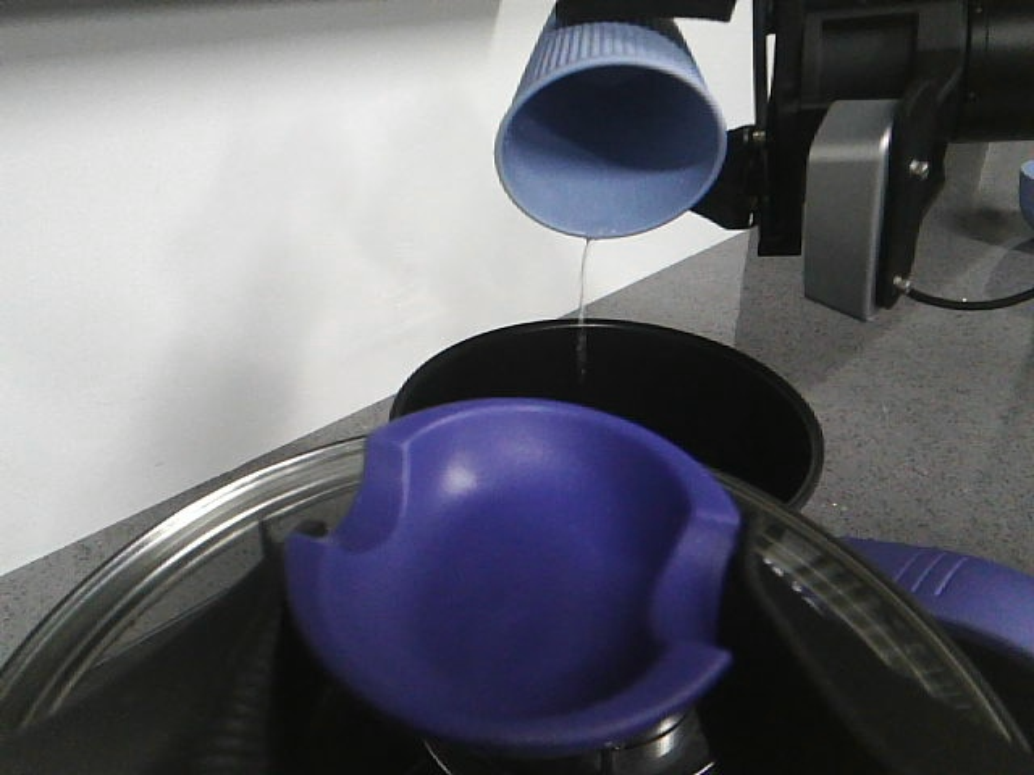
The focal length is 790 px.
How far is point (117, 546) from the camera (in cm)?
45.6
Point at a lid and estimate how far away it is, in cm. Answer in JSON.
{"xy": [517, 582], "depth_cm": 10.6}
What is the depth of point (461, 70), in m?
0.526
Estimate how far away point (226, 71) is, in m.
0.423
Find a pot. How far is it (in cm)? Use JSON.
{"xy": [647, 388], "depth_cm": 41.0}
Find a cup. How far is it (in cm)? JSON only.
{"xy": [611, 118], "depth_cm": 33.9}
